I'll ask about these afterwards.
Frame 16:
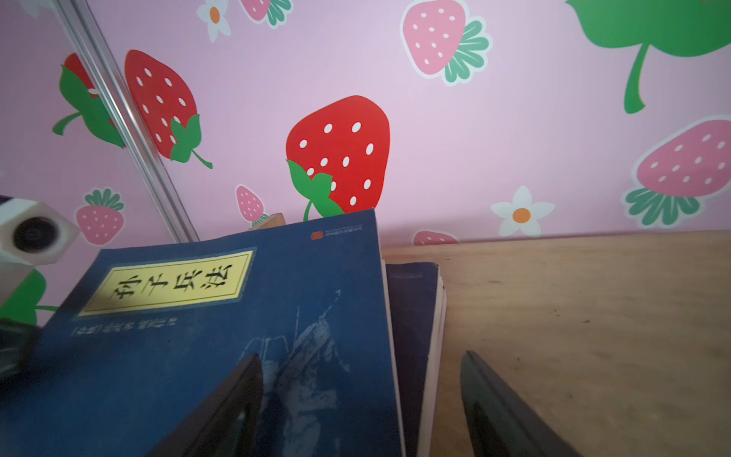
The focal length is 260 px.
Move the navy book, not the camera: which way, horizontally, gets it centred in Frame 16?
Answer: Right.
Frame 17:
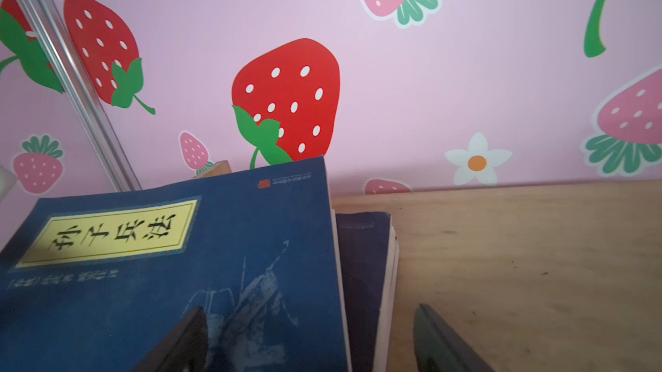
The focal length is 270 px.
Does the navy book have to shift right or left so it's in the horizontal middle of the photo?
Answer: Right.
